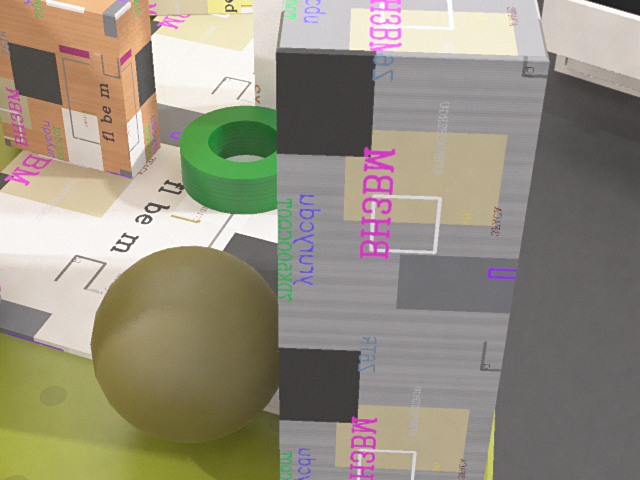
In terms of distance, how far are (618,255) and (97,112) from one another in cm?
126.1

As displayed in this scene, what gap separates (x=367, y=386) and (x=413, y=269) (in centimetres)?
4.3

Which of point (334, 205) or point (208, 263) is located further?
point (208, 263)

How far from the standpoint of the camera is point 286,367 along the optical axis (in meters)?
0.31

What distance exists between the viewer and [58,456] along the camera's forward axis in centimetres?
41.3

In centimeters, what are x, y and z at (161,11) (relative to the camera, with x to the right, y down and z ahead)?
(-8.6, -12.4, 64.7)

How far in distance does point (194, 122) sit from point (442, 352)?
0.844 ft

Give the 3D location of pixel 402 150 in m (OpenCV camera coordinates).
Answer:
(0.019, -0.020, 0.268)

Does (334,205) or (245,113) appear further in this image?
(245,113)

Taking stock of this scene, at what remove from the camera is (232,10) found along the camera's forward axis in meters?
0.65

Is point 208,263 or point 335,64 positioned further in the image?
point 208,263

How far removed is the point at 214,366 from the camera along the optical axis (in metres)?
0.37

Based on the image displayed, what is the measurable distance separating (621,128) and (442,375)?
167.5 centimetres

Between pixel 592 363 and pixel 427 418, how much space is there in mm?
1223

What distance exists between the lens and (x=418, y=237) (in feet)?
0.93

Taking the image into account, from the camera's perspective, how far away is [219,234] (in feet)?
1.65

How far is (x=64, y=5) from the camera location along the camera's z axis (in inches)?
19.20

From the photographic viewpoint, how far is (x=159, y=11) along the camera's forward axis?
64.6 cm

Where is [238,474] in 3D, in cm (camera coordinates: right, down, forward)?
(-2.8, 8.0, 40.8)

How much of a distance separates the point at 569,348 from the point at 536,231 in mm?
237

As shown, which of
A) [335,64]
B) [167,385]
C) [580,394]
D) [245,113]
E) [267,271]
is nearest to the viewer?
[335,64]

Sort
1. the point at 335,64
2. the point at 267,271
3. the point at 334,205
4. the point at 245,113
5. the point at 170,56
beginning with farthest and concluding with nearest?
the point at 170,56
the point at 245,113
the point at 267,271
the point at 334,205
the point at 335,64

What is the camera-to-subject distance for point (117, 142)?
522 mm
